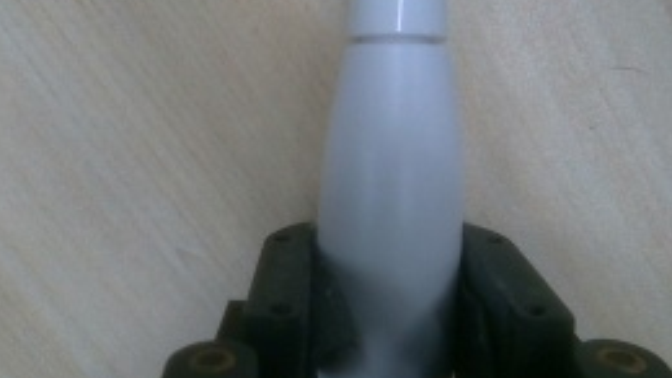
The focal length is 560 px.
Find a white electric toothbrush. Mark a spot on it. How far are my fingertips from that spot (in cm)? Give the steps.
Where the fingertips would meet: at (374, 262), depth: about 11.2 cm
White electric toothbrush: at (391, 166), depth: about 8.0 cm
Forward = object depth - fingertip depth = 8.0 - 11.2 = -3.2 cm
Right of the fingertips: about 0.0 cm
Down from the fingertips: about -1.6 cm
Straight-line distance = sqrt(forward^2 + right^2 + down^2) = sqrt((-3.2)^2 + 0.0^2 + (-1.6)^2) = 3.6 cm
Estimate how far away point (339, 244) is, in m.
0.09
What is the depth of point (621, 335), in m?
0.12
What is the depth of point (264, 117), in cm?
11.1
